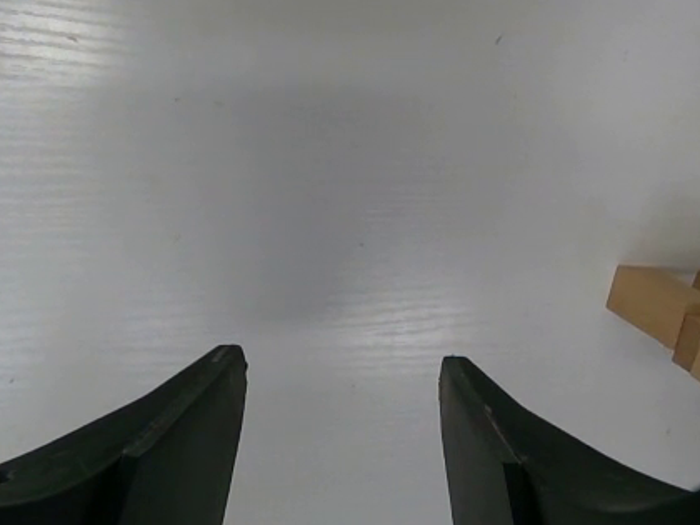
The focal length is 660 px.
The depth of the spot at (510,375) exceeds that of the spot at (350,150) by 0.064 metres.
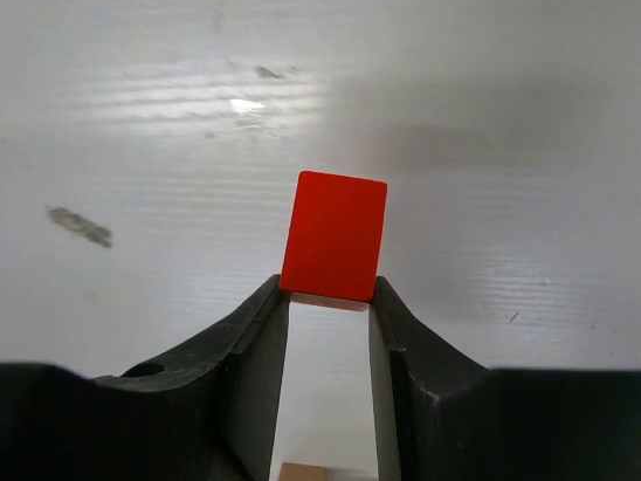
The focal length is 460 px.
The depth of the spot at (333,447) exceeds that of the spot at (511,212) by 0.061 metres.
